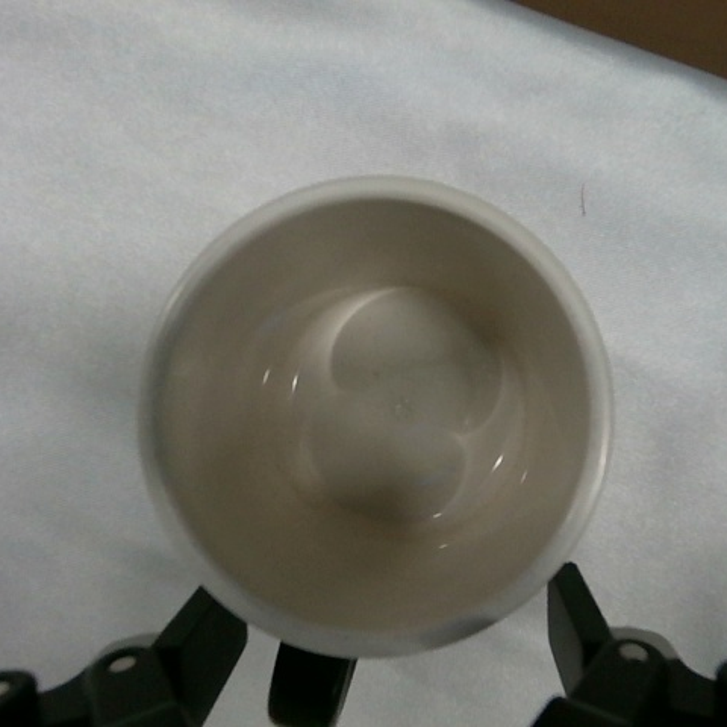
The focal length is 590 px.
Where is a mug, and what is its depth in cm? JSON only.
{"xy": [379, 411], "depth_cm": 20.0}
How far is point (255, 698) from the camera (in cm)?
18.9
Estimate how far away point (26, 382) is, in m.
0.20
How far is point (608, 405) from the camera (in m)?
0.17
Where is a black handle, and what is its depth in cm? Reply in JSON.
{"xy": [312, 686], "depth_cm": 12.7}
